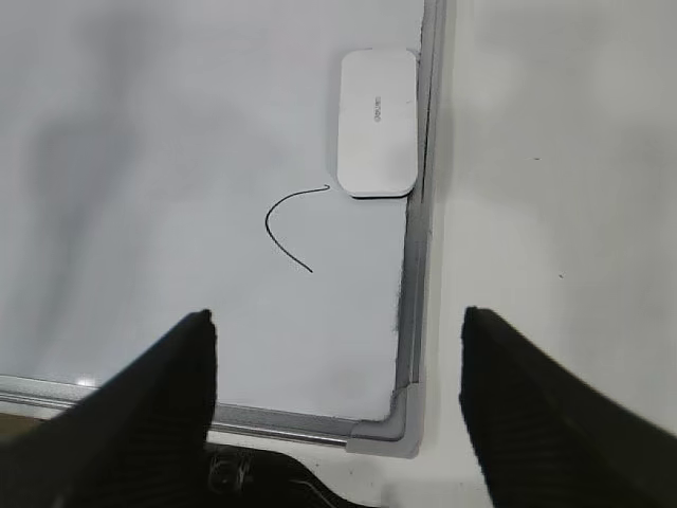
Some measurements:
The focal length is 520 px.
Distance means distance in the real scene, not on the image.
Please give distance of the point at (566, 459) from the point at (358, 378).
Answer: Somewhere around 308mm.
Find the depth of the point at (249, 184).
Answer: The point at (249, 184) sits about 430mm away.
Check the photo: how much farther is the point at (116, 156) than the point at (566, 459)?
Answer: 381mm, approximately.
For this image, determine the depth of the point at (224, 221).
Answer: It's roughly 421mm from the lens.
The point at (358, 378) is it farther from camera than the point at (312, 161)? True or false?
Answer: False.
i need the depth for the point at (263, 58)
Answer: Maybe 468mm.
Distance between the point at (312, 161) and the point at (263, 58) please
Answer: Approximately 114mm.
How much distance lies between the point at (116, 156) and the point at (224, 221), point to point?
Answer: It comes to 119mm.
